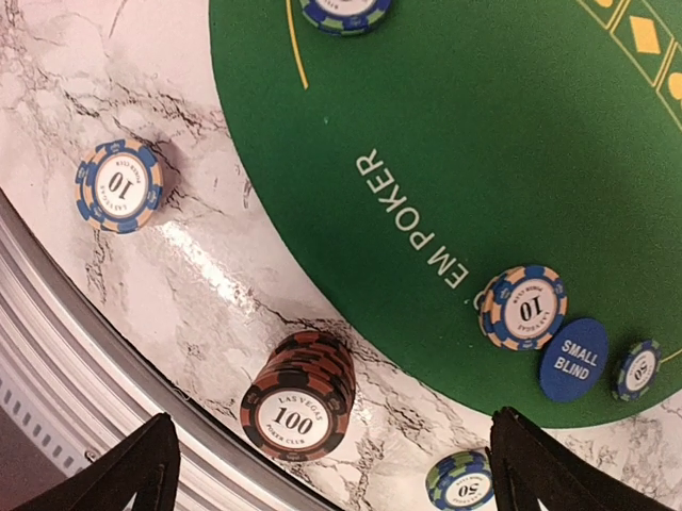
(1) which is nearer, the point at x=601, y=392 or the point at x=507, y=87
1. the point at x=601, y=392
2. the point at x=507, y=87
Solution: 2.
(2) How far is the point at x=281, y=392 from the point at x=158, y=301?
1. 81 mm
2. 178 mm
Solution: 1.
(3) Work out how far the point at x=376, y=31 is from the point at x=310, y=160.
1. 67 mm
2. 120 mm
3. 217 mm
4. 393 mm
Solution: 1.
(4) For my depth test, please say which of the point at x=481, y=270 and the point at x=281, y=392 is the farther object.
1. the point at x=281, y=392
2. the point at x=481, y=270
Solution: 2.
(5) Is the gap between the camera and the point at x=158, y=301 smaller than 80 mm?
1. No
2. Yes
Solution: 1.
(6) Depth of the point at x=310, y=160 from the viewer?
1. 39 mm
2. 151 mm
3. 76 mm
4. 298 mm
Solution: 2.
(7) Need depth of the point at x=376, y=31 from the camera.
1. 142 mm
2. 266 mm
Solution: 1.
